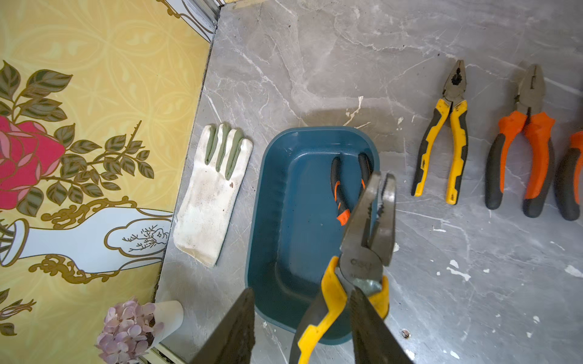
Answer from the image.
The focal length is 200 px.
Prompt: Measure how much further back the point at (152,54) is relative to the point at (517,102).
Response: approx. 0.205 m

Prompt: Measure how much further back the point at (137,108) is relative to the point at (501,64).
Response: approx. 0.168 m

Prompt: Quick check: how far is the point at (458,89) from the dark teal plastic storage box at (268,220)?
Response: approx. 0.304 m

Prompt: Camera distance of the dark teal plastic storage box at (268,220)?
Response: approx. 0.315 m

Prompt: Can you estimate how far the point at (365,166) is from the point at (517,102)?
Response: approx. 0.180 m

